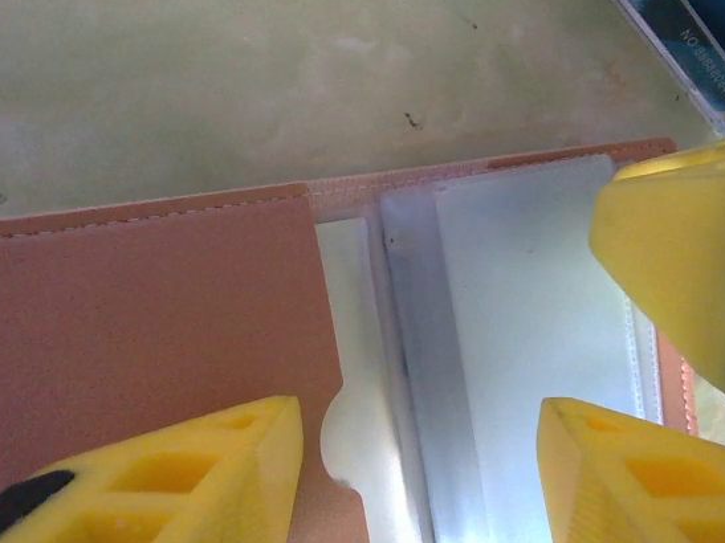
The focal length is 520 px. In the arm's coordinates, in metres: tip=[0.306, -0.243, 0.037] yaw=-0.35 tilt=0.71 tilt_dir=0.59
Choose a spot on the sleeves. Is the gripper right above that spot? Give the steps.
Sleeves: at (420, 466)
Where the gripper would land: (371, 363)
Error right in the image ≈ 0.013 m
Error up in the image ≈ -0.025 m
Image right, in the arm's axes = (cos(yaw), sin(yaw)) = (cos(-0.35), sin(-0.35)) = (0.939, -0.343)
Image up, in the arm's axes = (-sin(yaw), cos(yaw)) = (0.343, 0.939)
Move = error right × image right + error up × image up = 0.013 × (0.939, -0.343) + (-0.025) × (0.343, 0.939) = (0.004, -0.028) m
Goal = tip + move = (0.306, -0.243) + (0.004, -0.028) = (0.310, -0.271) m
Distance to move = √(0.004² + (-0.028)²) = 0.028 m
Lined up (within 0.02 m)? 0.028 ≥ 0.02, so no
